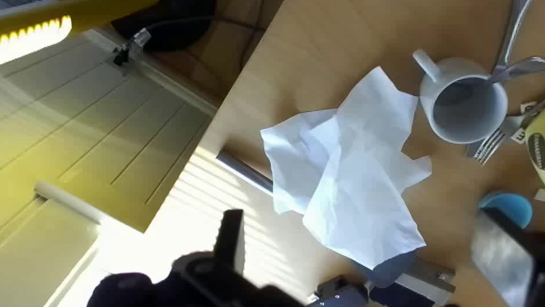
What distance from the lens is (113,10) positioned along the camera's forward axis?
1047 millimetres

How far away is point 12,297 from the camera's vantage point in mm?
623

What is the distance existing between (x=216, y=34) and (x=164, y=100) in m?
0.302

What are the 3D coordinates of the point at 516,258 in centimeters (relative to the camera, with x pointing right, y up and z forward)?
(7.5, -3.2, 12.9)

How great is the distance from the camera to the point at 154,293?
0.109m

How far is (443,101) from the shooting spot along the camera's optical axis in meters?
0.528

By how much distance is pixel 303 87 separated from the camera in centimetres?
57.9

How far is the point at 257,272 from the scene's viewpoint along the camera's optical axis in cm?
74.3

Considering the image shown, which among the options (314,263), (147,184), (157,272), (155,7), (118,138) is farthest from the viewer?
(155,7)

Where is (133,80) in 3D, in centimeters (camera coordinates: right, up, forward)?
(-40.1, 20.9, 124.9)

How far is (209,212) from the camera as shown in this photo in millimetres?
696

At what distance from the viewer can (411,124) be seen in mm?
573

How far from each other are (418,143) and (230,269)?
531 millimetres

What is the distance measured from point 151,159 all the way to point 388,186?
2.070 feet

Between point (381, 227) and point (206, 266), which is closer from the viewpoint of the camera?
point (206, 266)

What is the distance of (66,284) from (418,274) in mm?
556

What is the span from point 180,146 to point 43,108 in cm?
32.4

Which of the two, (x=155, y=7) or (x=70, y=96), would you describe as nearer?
(x=70, y=96)

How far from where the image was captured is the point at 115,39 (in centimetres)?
130.5

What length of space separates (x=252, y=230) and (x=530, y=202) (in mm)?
425

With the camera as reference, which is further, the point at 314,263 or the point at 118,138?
the point at 118,138

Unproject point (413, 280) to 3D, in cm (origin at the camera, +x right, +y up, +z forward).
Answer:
(22.2, -20.0, 65.9)

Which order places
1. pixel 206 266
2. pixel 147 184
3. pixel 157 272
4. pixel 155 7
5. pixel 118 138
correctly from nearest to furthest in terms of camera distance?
1. pixel 206 266
2. pixel 157 272
3. pixel 147 184
4. pixel 118 138
5. pixel 155 7
